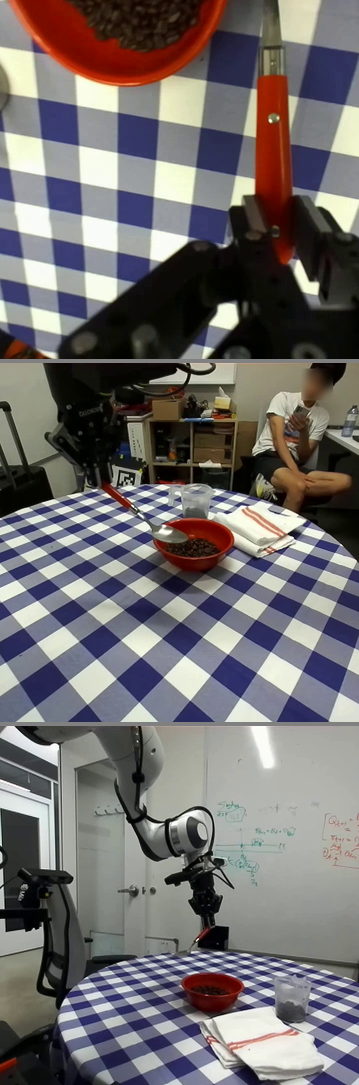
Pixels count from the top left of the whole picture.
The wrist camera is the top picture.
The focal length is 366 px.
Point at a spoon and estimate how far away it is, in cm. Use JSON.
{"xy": [273, 134], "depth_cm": 16.2}
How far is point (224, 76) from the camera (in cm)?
31.7
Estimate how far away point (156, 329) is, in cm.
8.8
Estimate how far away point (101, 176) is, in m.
0.383
